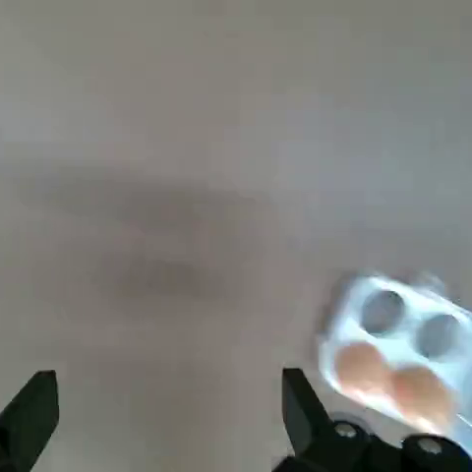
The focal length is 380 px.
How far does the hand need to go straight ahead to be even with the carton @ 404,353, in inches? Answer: 5.8 in
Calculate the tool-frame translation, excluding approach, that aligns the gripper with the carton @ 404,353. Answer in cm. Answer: 18.0 cm right / 5.8 cm down
